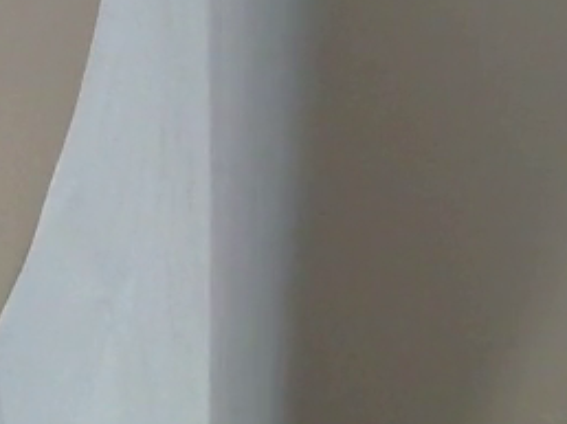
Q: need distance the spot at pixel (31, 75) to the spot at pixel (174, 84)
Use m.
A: It comes to 0.047 meters.
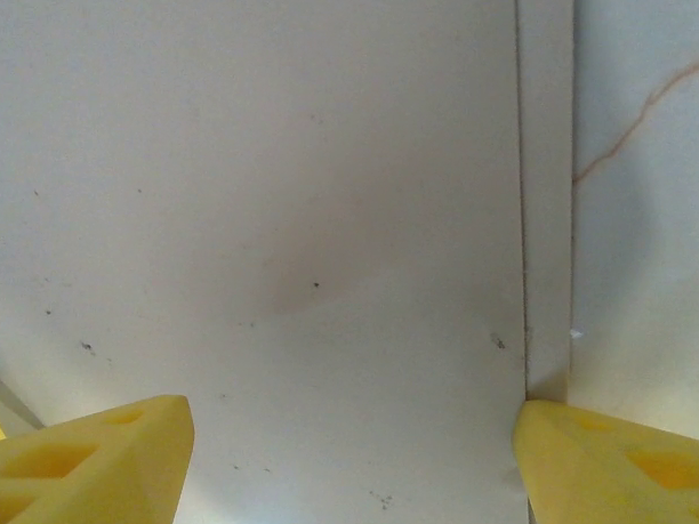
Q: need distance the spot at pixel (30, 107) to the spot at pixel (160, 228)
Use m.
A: It comes to 0.044 meters.
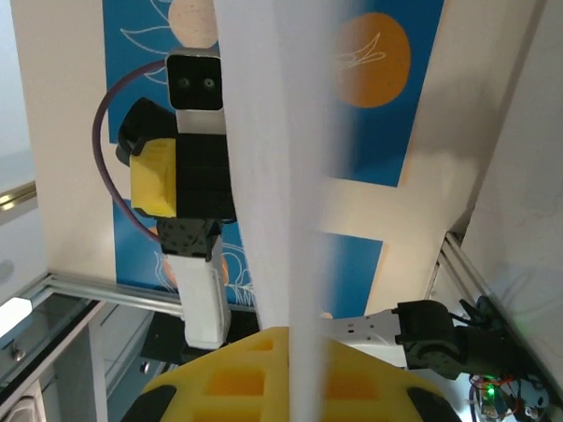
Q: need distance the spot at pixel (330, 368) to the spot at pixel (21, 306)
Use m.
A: It comes to 0.962 meters.
